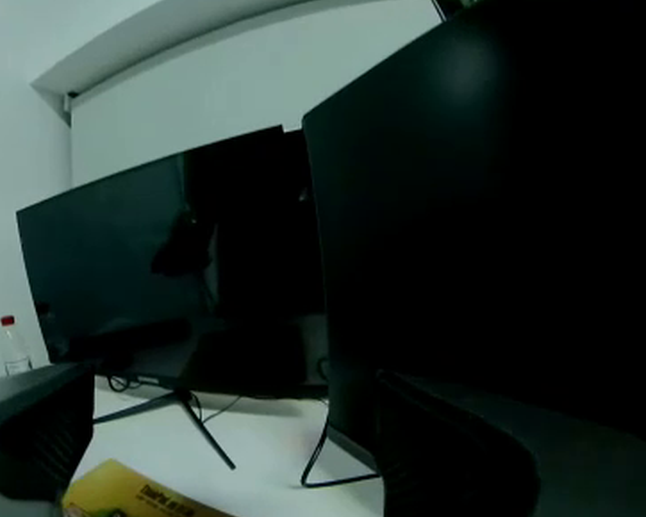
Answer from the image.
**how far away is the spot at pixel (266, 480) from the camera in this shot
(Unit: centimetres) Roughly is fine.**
30

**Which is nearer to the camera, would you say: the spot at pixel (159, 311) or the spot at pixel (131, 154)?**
spot at pixel (159, 311)

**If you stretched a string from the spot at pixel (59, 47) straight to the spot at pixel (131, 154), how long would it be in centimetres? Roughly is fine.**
48

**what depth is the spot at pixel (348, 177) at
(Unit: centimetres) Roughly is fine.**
21

